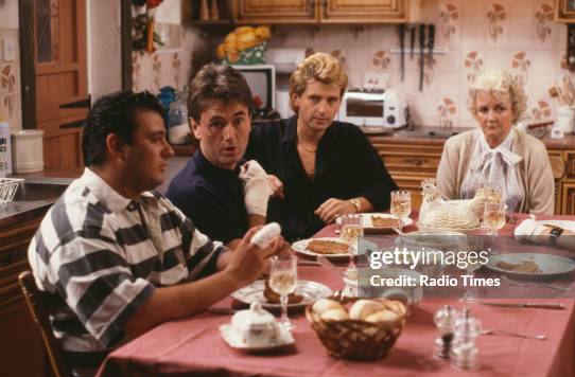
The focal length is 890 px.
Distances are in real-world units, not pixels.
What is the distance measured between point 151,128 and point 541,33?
13.3 ft

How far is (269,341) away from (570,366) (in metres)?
0.75

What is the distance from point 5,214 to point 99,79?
1975 mm

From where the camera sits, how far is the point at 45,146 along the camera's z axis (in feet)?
14.4

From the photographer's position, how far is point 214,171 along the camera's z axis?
105 inches

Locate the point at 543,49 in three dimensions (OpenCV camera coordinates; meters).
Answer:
(1.60, -0.87, 5.59)

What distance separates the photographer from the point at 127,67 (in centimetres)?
481

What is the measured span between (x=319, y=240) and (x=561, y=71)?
3.38 m

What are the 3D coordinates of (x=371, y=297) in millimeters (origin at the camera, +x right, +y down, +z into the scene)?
(198, 256, 2099)

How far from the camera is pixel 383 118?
5.63m

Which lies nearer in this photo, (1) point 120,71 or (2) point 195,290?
(2) point 195,290

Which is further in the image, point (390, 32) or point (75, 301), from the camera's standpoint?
point (390, 32)

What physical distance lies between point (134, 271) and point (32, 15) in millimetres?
2343

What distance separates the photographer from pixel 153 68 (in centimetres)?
551

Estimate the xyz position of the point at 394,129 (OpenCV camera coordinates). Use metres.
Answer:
(0.67, -0.37, 5.58)

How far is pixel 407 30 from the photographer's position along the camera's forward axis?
19.1 feet

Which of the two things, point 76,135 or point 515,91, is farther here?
point 76,135

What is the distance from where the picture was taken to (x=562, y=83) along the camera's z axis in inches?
219

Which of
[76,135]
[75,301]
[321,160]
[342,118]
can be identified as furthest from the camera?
[342,118]

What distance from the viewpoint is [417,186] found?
5241 millimetres

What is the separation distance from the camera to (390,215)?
125 inches

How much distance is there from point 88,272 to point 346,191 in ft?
5.85

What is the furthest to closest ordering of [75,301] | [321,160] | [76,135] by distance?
[76,135], [321,160], [75,301]
